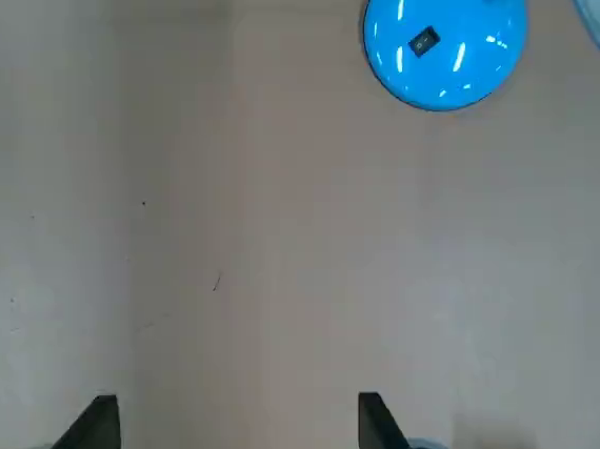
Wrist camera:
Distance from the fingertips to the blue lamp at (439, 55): 32.3 centimetres.
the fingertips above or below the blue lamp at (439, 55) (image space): Below.
